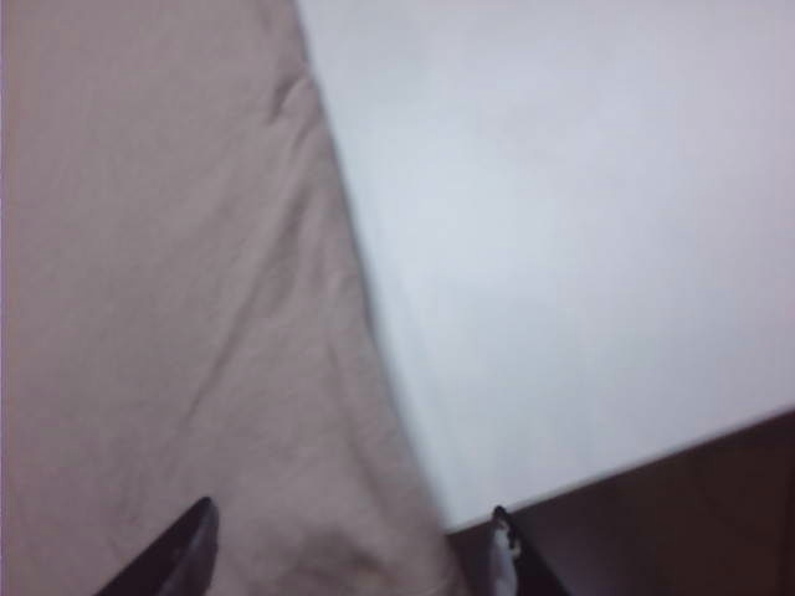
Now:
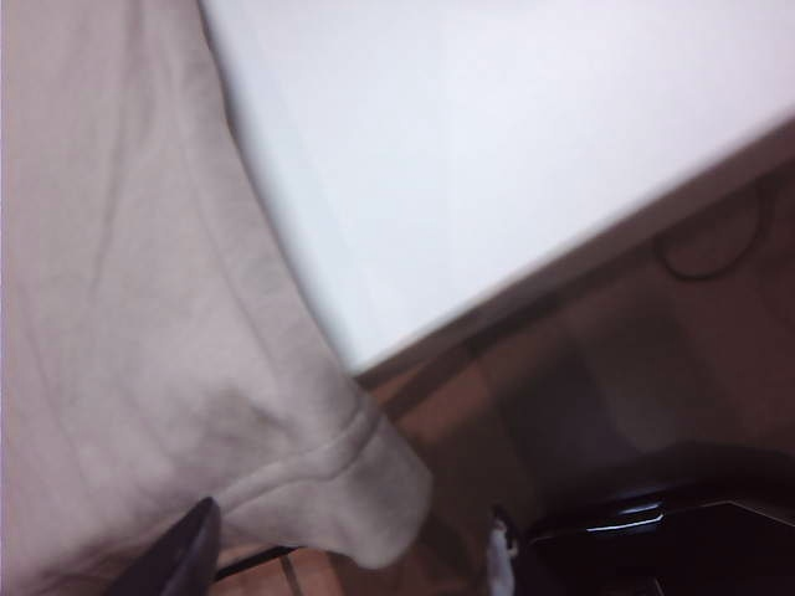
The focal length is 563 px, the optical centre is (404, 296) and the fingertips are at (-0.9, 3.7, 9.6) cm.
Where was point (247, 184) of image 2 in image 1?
[379, 371]
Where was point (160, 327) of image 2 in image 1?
[260, 465]
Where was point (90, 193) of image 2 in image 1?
[202, 339]
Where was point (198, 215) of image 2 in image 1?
[322, 380]
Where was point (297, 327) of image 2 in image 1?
[416, 491]
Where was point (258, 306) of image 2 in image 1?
[385, 470]
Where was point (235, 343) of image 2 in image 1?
[344, 492]
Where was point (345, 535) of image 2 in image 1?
out of view
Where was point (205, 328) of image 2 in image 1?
[312, 474]
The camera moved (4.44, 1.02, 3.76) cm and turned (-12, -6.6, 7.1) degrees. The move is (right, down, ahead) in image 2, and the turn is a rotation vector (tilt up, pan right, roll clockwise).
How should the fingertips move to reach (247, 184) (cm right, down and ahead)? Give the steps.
Match in image 1: (379, 371)
Lens distortion: small
Corrected for the turn = (379, 371) rotated by (12, 6.6, -7.1) degrees = (446, 251)
Parallax in x = 446 - 247 = 199 px
Pixels from centre = 446 - 404 = 42 px
Depth = (focal length * move right - pixels from centre * move ahead) / parallax = (563 * 4.44 - 42 * 3.76) / 199 = (2499.72 - 157.92) / 199 = 2341.8 / 199 = 11.8 cm
Right of the camera = (x - centre x) * depth / focal length = (247 - 404) * 11.8 / 563 = -3.3 cm
Down from the camera = (y - centre y) * depth / focal length = (184 - 296) * 11.8 / 563 = -2.3 cm
Offset = (right, down, depth) - fingertips = (-3.3, -2.3, 11.8) - (-0.9, 3.7, 9.6) = (-2.4, -6.0, 2.2) cm
Would closing now pinch that exact spot? no
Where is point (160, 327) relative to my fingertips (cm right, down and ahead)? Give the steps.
Match in image 1: (260, 465)
Lens distortion: small
Corrected for the turn = (260, 465) rotated by (12, 6.6, -7.1) degrees = (345, 352)
Parallax in x = 345 - 160 = 185 px
Pixels from centre = 345 - 404 = -59 px
Depth = (focal length * move right - pixels from centre * move ahead) / parallax = (563 * 4.44 - (-59) * 3.76) / 185 = (2499.72 - (-221.84)) / 185 = 2721.56 / 185 = 14.7 cm
Right of the camera = (x - centre x) * depth / focal length = (160 - 404) * 14.7 / 563 = -6.4 cm
Down from the camera = (y - centre y) * depth / focal length = (327 - 296) * 14.7 / 563 = 0.8 cm
Offset = (right, down, depth) - fingertips = (-6.4, 0.8, 14.7) - (-0.9, 3.7, 9.6) = (-5.5, -2.9, 5.1) cm
Would closing now pinch that exact spot? no
